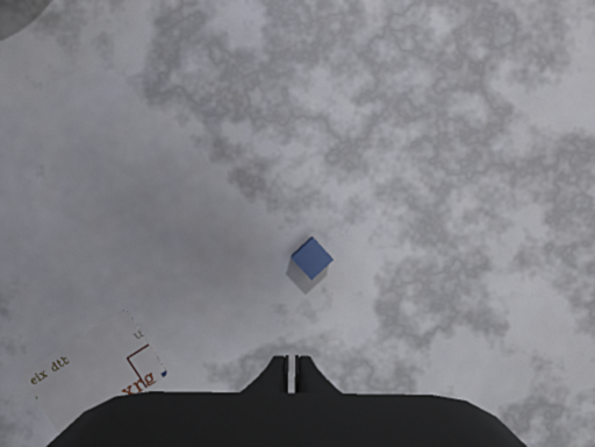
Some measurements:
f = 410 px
**Question:** The cube seen at [312, 257] is how far from the camera in inches? Reply in plain English.
**Answer:** The camera is separated from the cube seen at [312, 257] by 10.2 in.

**Question:** the depth at the spot at [556, 108] in inches? Reply in plain English.
**Answer:** From the lens, the spot at [556, 108] is about 10.8 in away.

**Question:** Please verify whether the lens is less than 20 in from the spot at [487, 196]. Reply YES or NO.
**Answer:** YES

**Question:** Looking at this photo, what's the depth of the spot at [214, 68] in inches? Reply in plain English.
**Answer:** The spot at [214, 68] has a depth from the camera of 10.7 in.

